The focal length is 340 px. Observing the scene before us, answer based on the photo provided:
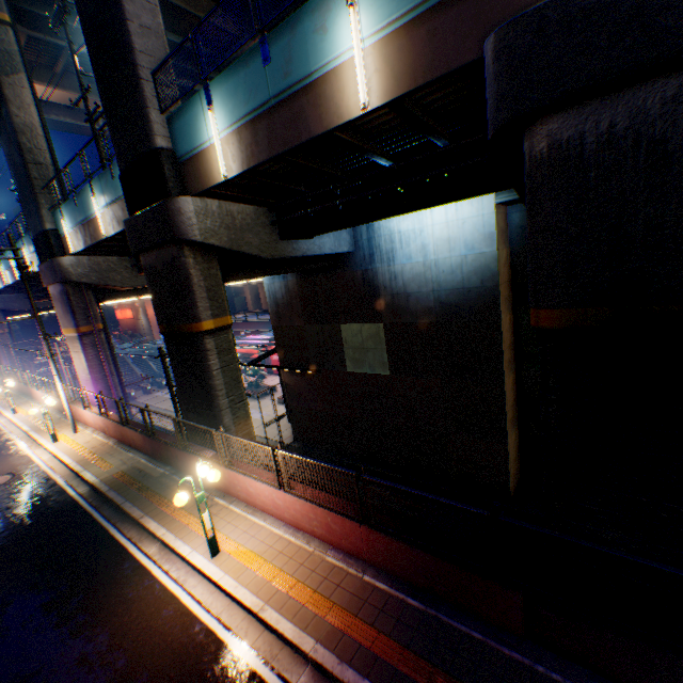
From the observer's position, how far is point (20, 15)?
65.1 feet

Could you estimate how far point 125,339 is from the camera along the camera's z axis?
5525 cm

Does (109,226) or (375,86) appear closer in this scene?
(375,86)

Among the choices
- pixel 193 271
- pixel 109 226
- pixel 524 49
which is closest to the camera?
pixel 524 49

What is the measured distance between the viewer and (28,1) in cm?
1956

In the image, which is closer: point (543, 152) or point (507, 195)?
point (543, 152)

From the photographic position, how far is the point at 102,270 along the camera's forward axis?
21281mm

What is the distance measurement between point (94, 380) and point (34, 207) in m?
10.6

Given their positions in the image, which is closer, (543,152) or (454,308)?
(543,152)

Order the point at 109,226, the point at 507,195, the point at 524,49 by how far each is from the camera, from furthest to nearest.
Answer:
the point at 109,226 → the point at 507,195 → the point at 524,49

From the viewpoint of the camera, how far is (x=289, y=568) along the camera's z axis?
753 centimetres

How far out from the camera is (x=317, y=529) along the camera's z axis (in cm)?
811

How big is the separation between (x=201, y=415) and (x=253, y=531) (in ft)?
20.9

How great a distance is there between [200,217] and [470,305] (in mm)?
11743

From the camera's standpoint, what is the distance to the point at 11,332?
4231cm

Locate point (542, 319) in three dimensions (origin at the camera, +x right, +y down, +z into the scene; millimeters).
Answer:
(3304, -359, 5609)

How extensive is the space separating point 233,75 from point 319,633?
12.9 m

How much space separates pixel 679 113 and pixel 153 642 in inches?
463

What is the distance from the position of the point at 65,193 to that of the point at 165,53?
14832mm

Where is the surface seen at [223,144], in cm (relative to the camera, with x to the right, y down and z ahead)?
(-347, -579, 1005)

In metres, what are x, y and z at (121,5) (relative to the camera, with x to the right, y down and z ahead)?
(-6.64, -10.12, 10.30)

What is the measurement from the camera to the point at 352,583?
6.95m

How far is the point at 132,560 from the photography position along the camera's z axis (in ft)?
28.6
